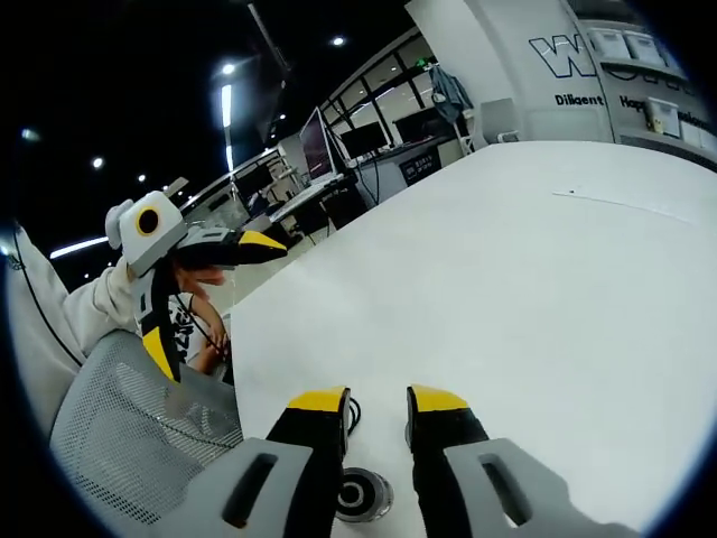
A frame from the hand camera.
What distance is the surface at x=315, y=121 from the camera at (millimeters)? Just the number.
648

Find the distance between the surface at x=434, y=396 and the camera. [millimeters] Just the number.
89

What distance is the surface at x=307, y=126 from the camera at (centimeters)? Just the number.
73.1

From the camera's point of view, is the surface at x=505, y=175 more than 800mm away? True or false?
false

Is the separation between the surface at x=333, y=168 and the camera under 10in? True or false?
false

